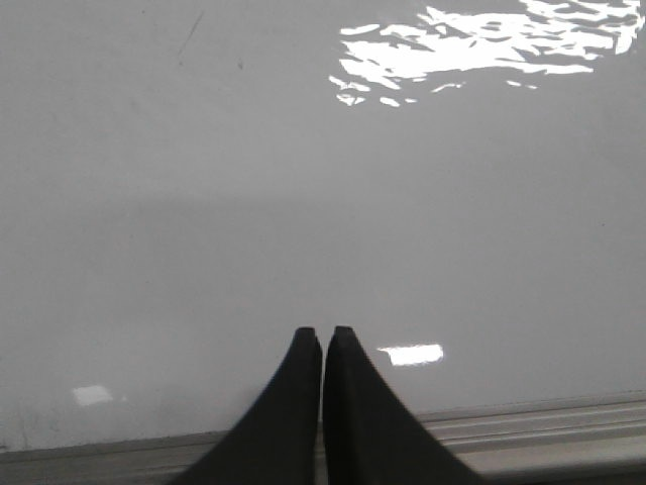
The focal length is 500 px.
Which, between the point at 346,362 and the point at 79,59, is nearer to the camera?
the point at 346,362

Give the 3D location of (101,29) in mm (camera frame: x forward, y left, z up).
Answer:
(184, 81, 71)

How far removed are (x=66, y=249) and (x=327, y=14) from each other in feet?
0.409

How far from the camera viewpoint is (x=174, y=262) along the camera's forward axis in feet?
0.561

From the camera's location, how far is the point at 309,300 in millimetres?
168

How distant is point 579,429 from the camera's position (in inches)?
5.60

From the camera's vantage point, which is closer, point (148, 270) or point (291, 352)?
point (291, 352)

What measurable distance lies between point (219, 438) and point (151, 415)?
23 mm

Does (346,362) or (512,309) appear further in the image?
(512,309)

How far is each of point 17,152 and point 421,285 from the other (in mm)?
148

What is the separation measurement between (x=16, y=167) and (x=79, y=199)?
25mm

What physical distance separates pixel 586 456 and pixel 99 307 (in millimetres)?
154

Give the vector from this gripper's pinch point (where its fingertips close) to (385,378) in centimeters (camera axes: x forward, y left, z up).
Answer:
(4.4, -2.0, -1.7)

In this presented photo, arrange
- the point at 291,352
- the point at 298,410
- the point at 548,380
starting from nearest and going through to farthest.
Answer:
the point at 298,410
the point at 291,352
the point at 548,380

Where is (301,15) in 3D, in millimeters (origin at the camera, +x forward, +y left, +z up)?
(185, 8, 76)

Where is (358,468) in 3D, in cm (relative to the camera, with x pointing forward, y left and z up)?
(6.4, -0.4, -3.1)

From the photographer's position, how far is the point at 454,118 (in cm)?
17.8

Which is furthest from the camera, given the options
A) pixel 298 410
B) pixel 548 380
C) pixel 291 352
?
pixel 548 380

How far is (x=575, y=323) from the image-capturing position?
16.2cm

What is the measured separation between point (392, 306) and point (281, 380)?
0.279 feet

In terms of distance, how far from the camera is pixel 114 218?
6.82 inches

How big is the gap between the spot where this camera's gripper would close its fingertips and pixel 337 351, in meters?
0.018

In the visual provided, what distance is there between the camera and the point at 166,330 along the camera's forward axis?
167 millimetres

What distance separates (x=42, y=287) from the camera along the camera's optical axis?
17.0cm

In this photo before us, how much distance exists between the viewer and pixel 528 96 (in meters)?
0.179

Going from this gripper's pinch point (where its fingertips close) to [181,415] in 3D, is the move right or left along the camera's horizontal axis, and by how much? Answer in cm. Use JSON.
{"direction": "left", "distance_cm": 4.4}

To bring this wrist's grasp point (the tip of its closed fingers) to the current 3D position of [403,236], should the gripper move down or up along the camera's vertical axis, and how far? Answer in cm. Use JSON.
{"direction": "up", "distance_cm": 2.8}
